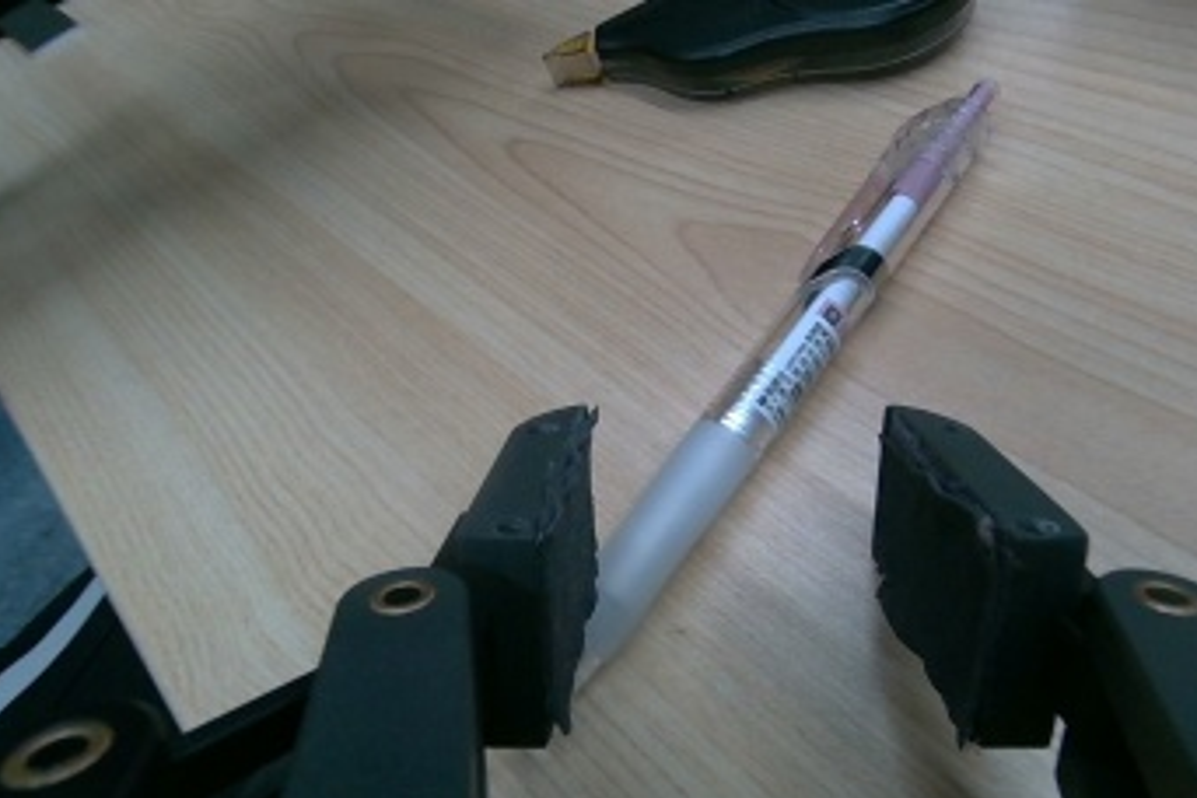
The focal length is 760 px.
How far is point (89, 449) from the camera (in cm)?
16.2
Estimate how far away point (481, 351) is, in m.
0.152
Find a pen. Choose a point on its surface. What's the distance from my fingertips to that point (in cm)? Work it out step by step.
Where the fingertips would meet: at (734, 463), depth ≈ 11.2 cm
Pen: at (890, 211), depth ≈ 13.8 cm
Ahead = object depth − fingertip depth = 13.8 − 11.2 = 2.6 cm
Right of the fingertips ≈ 3.1 cm
Down from the fingertips ≈ -4.4 cm
Distance = √(ahead² + right² + down²) = √(2.6² + 3.1² + (-4.4)²) = 6.0 cm
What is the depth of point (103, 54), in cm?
28.3
